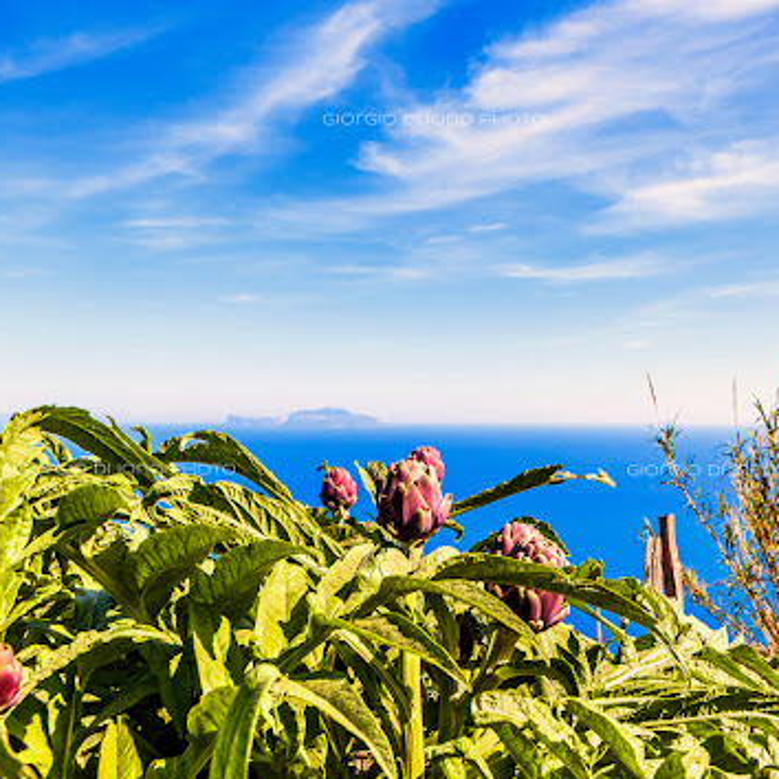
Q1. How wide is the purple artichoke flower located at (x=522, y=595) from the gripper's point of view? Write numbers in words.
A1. Four inches

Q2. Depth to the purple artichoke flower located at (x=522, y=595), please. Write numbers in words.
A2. Forty-eight inches

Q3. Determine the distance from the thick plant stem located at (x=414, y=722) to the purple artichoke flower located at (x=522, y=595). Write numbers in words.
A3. Eight inches

